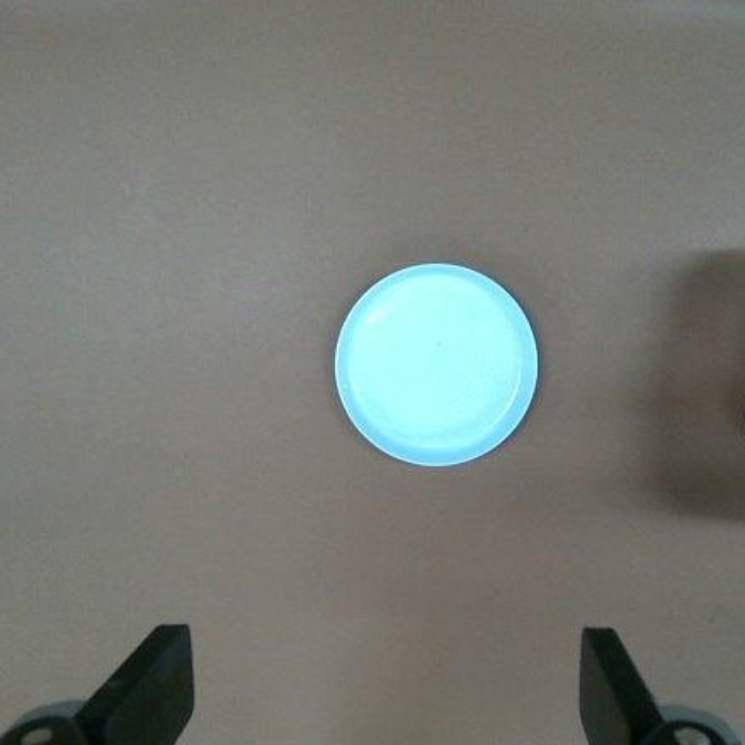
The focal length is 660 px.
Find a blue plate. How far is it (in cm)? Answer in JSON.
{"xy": [434, 356], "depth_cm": 61.5}
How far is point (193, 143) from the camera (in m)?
0.60
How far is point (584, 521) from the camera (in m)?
0.65
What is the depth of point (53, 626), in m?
0.66
